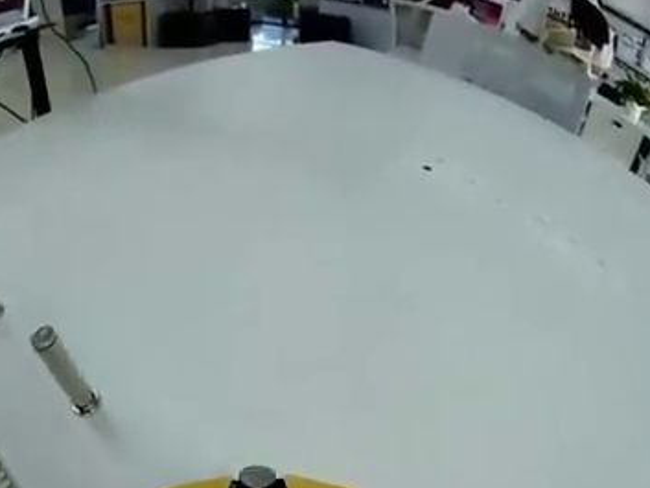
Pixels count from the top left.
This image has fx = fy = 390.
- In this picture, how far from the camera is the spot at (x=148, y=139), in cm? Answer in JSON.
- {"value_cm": 39.2}
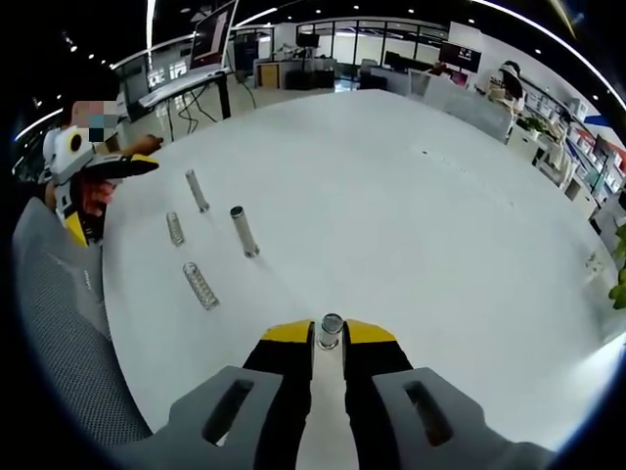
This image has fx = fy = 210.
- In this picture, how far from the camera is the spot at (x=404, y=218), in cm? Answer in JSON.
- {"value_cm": 24.2}
